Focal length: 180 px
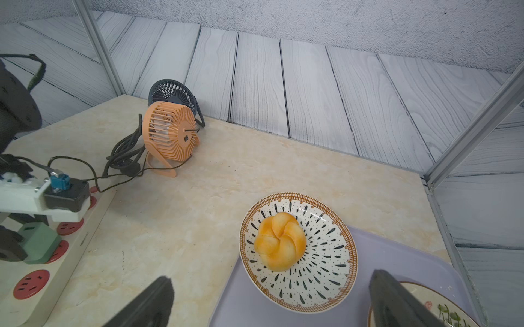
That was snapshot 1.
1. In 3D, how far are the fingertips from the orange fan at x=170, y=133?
389 mm from the fingertips.
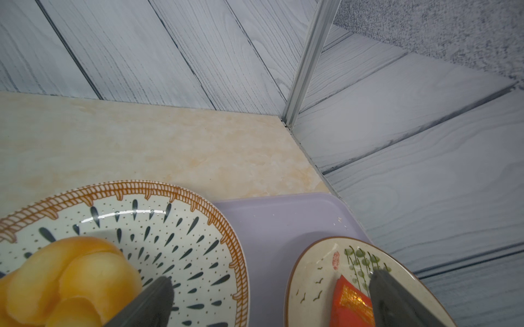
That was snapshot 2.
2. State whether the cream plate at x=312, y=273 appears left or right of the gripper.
Right, that's it.
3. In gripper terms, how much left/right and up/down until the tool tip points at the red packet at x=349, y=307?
About 78 mm to the right and 91 mm down.
